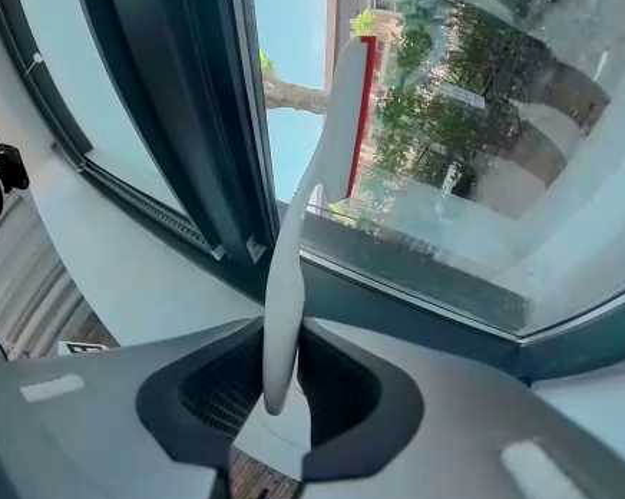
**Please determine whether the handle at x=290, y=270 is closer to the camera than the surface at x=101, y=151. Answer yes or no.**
yes

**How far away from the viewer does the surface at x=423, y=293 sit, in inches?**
16 in

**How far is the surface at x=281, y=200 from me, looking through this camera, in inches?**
15 in

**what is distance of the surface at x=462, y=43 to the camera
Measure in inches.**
4 in

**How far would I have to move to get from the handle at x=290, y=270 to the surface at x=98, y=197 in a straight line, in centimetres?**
91 cm

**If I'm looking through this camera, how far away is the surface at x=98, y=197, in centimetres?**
56 cm

